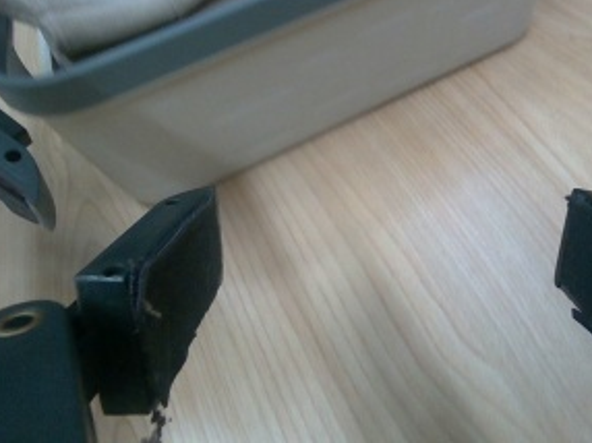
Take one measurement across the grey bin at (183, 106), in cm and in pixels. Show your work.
Physical size ≈ 23.5 cm
Opposite edges: (25, 113), (520, 33)
Size in pixels = √((520 − 25)² + (113 − 33)²) = 501 px
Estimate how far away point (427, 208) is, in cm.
20.3
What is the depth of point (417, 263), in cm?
18.8
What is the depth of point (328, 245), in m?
0.199
